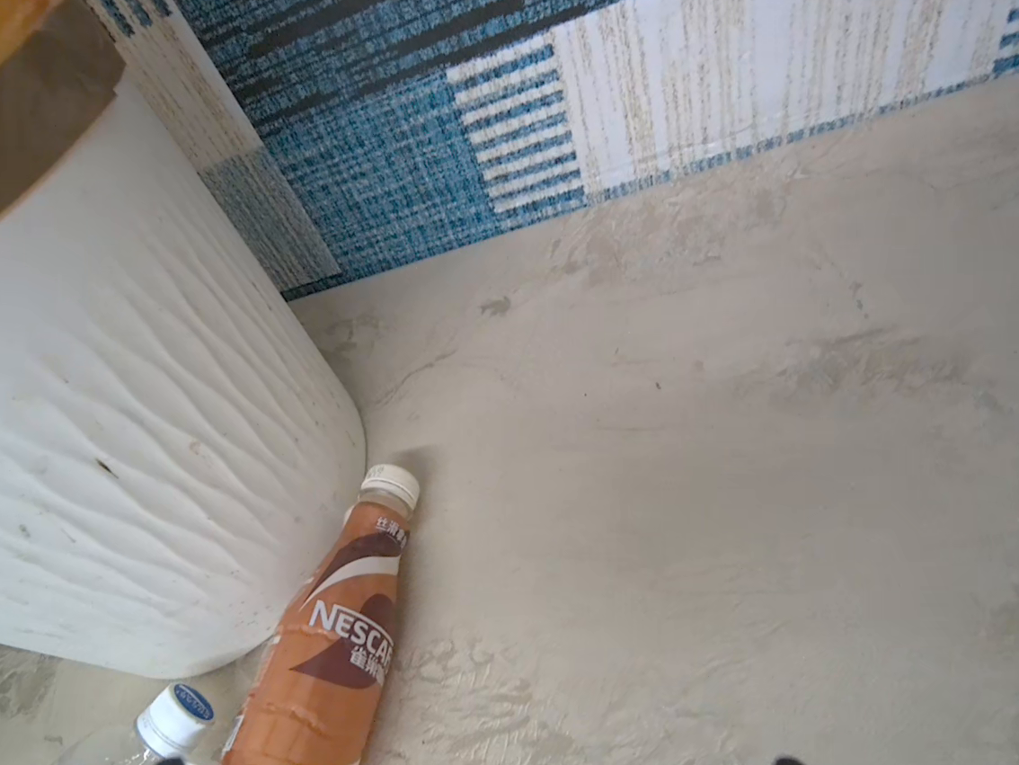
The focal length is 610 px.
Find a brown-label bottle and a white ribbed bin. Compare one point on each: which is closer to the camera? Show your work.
Brown-label bottle: pixel (300, 735), depth: about 25.1 cm
White ribbed bin: pixel (54, 462), depth: about 21.6 cm
Compare the depths: 21.6 < 25.1
Closer to the camera: white ribbed bin
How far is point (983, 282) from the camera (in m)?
0.306
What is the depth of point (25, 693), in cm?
39.7
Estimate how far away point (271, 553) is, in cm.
31.5
